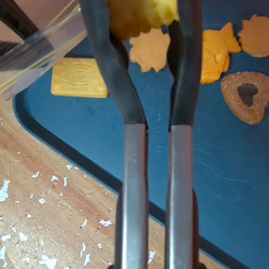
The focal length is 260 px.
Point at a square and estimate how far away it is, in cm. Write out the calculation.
Location: (79, 83)
Endpoints: (79, 96), (81, 58)
Size in the image = √((81 - 79)² + (96 - 58)²) = 38 px
Actual size ≈ 3.5 cm
Depth = focal length × actual size / size in the image = 260 × 3.5 / 38 = 23.9 cm
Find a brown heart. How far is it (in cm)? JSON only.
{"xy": [247, 96], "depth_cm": 25.3}
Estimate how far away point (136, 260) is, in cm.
7.2
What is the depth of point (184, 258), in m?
0.074
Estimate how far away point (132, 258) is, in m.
0.072
